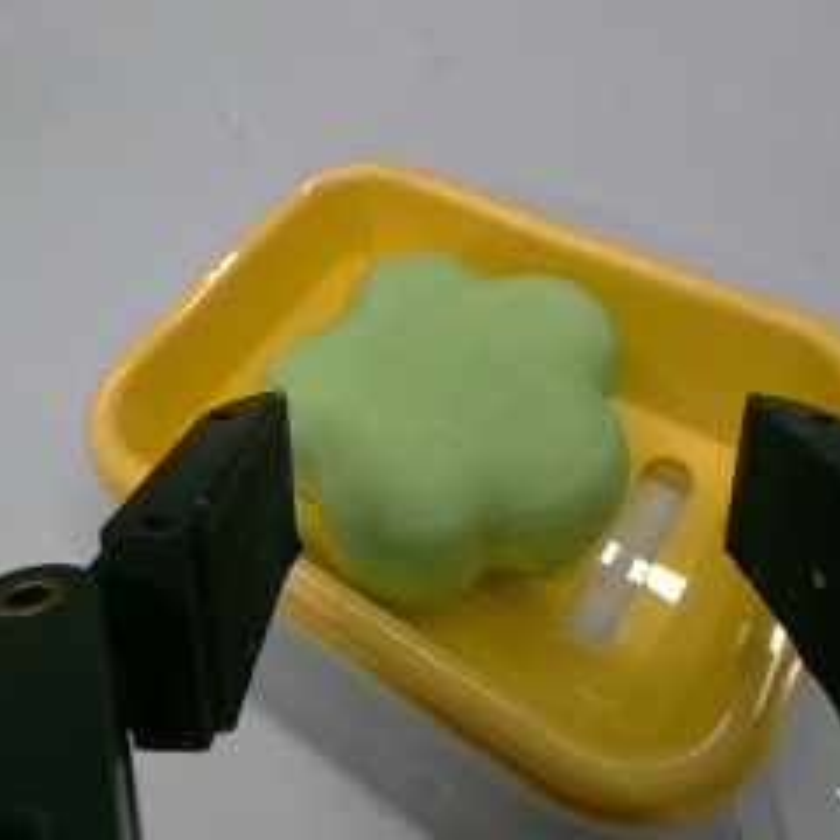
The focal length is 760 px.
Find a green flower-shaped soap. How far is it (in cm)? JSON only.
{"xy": [460, 421], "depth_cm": 11.8}
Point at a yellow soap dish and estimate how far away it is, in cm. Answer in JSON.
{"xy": [771, 334], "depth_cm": 13.6}
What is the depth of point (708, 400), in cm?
15.1
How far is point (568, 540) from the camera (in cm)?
11.9
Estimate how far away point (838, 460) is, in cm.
7.8
